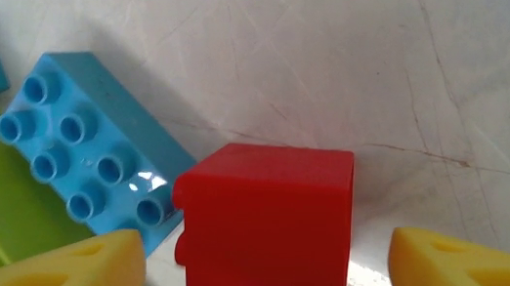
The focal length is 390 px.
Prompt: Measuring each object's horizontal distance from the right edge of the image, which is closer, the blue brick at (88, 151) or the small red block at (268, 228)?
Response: The small red block

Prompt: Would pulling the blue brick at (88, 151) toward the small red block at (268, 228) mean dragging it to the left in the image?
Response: No

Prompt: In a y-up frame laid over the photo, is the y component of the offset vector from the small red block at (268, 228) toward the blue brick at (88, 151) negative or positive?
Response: Positive

